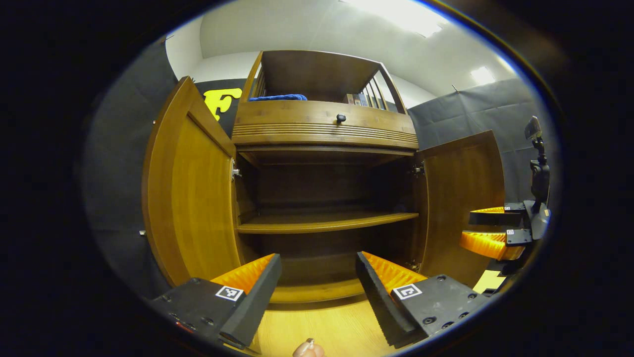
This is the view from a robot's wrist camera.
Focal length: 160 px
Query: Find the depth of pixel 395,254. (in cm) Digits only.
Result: 53.9
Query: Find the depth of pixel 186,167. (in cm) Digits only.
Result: 13.8
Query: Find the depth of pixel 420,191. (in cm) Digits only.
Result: 42.7
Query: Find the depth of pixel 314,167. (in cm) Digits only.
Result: 74.0
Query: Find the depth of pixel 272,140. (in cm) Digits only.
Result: 36.5
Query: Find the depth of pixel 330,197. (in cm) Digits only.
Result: 73.8
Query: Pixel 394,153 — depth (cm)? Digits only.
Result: 43.7
